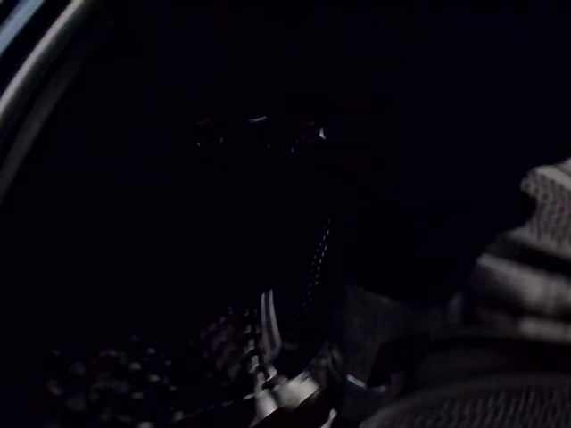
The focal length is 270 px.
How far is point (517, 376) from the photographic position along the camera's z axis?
0.141 m

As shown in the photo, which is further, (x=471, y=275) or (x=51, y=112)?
(x=471, y=275)

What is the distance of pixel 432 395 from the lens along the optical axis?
0.461 feet

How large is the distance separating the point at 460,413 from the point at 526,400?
0.028 metres

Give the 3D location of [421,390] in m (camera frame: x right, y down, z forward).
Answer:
(0.065, 0.084, 0.135)

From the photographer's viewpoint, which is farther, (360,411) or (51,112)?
(360,411)

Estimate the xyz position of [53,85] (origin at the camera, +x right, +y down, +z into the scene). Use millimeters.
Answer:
(-57, -33, 64)

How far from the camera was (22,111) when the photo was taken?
6.3cm

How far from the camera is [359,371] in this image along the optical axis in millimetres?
135

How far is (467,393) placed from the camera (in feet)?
0.482

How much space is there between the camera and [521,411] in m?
0.106

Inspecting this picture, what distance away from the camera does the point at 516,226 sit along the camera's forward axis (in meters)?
0.152

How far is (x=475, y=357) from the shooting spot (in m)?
0.156

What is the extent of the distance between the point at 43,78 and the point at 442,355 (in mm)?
188

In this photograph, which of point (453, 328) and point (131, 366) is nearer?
point (131, 366)

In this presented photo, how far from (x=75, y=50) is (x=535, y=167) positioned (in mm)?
182

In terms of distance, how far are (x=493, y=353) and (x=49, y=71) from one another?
222 millimetres

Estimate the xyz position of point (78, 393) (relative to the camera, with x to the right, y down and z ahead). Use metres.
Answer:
(-0.042, 0.033, 0.052)

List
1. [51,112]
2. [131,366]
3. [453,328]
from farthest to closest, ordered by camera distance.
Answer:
[453,328]
[131,366]
[51,112]

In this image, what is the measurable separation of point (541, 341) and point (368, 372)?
0.096 m

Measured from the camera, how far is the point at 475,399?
0.132 meters

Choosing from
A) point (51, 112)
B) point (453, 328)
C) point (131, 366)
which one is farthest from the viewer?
point (453, 328)
